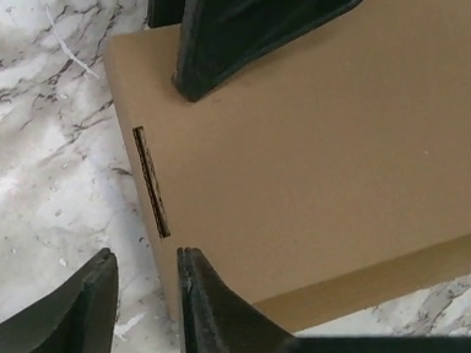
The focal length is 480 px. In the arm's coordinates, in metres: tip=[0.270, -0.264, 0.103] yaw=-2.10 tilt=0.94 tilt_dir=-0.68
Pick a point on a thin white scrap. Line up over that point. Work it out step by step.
Thin white scrap: at (49, 15)
Going straight down, the gripper lands at: (118, 245)
Offset right in the image ≈ -0.033 m
Offset up in the image ≈ 0.112 m
Image right, in the arm's axes = (cos(yaw), sin(yaw)) = (cos(-2.10), sin(-2.10)) = (-0.505, -0.863)
Image up, in the arm's axes = (-sin(yaw), cos(yaw)) = (0.863, -0.505)
Move = offset right × image right + offset up × image up = -0.033 × (-0.505, -0.863) + 0.112 × (0.863, -0.505) = (0.113, -0.028) m
Goal = tip + move = (0.270, -0.264) + (0.113, -0.028) = (0.383, -0.292) m
Length of the move = √(0.113² + (-0.028)²) = 0.116 m
Already lined up (within 0.02 m)? 0.116 ≥ 0.02, so no
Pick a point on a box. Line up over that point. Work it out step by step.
Box: at (352, 174)
Going straight down, the gripper lands at: (118, 245)
Offset right in the image ≈ 0.107 m
Offset up in the image ≈ 0.033 m
Image right, in the arm's axes = (cos(yaw), sin(yaw)) = (cos(-2.10), sin(-2.10)) = (-0.505, -0.863)
Image up, in the arm's axes = (-sin(yaw), cos(yaw)) = (0.863, -0.505)
Move = offset right × image right + offset up × image up = 0.107 × (-0.505, -0.863) + 0.033 × (0.863, -0.505) = (-0.026, -0.109) m
Goal = tip + move = (0.270, -0.264) + (-0.026, -0.109) = (0.244, -0.373) m
Length of the move = √((-0.026)² + (-0.109)²) = 0.112 m
Already lined up (within 0.02 m)? 0.112 ≥ 0.02, so no
